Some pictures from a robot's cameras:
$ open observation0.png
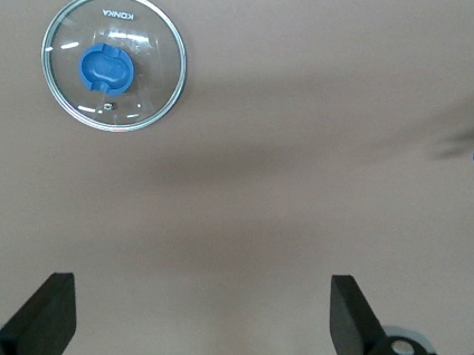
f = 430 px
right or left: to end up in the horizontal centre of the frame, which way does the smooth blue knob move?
right
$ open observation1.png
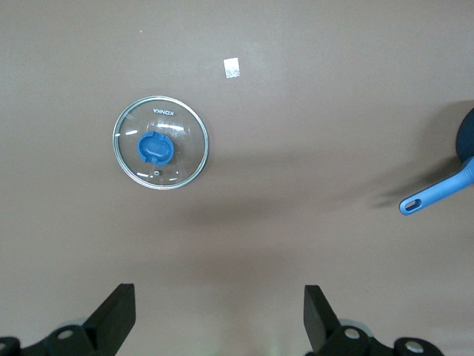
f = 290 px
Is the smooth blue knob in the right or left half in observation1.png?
left
